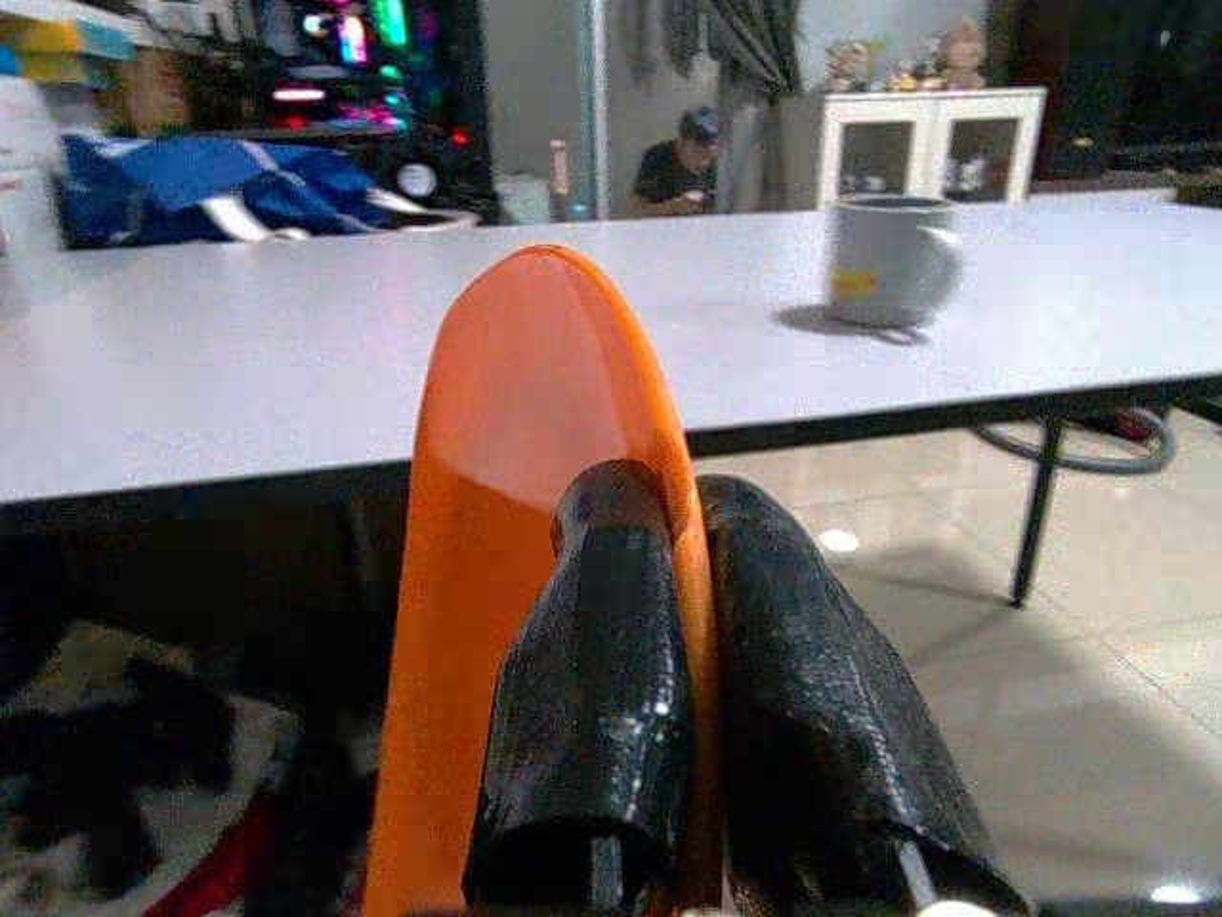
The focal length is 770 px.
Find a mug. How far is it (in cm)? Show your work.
Position in the image: (898, 256)
Edge pixels: (831, 260), (961, 260)
Size in pixels = 961 − 831 = 130 px
True size ≈ 8.3 cm
Distance = focal length × true size ÷ size in pixels = 770 × 8.3 ÷ 130 = 49.2 cm
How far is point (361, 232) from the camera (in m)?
1.097
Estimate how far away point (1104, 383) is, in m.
0.430
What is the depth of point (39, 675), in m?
0.879
